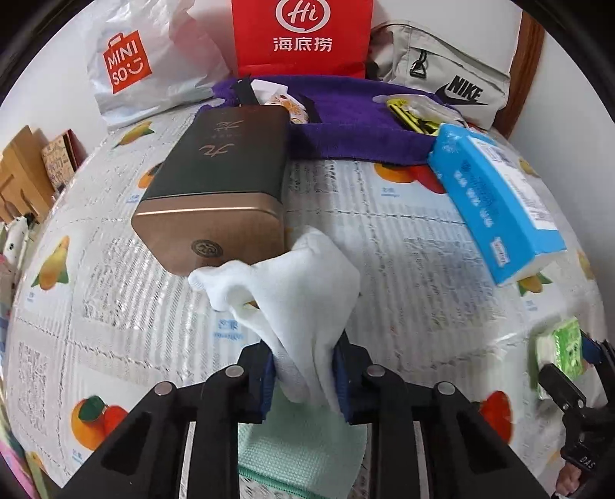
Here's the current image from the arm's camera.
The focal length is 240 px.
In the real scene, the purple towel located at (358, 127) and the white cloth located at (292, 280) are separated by 16.8 cm, point to point.
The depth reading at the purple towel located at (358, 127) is 18.4 cm.
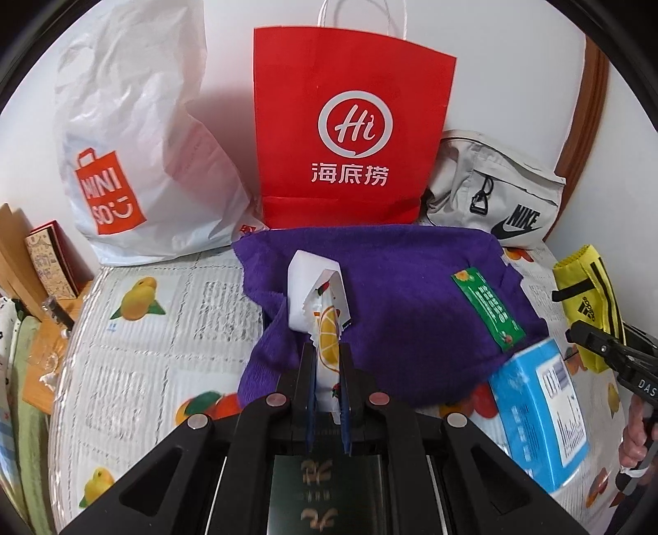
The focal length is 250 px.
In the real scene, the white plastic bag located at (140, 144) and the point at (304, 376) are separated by 22.9 cm, point to point.
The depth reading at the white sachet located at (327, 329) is 12.8 cm.
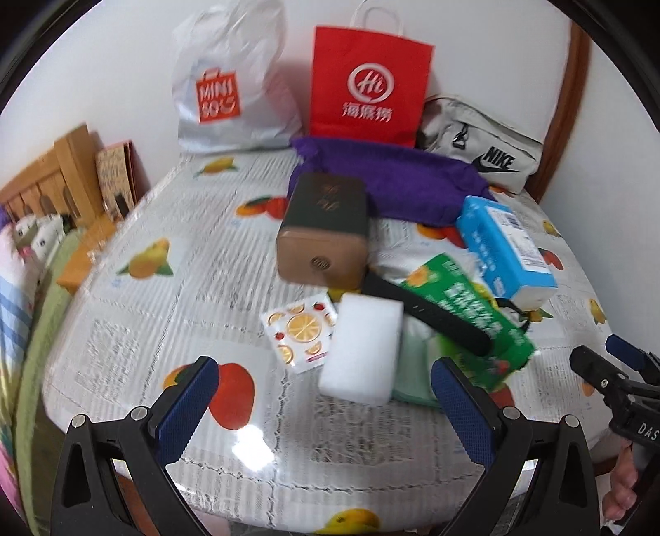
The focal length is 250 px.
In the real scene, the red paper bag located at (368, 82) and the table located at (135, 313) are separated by 52.3 cm, point to point.
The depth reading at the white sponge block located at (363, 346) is 17.6 cm.
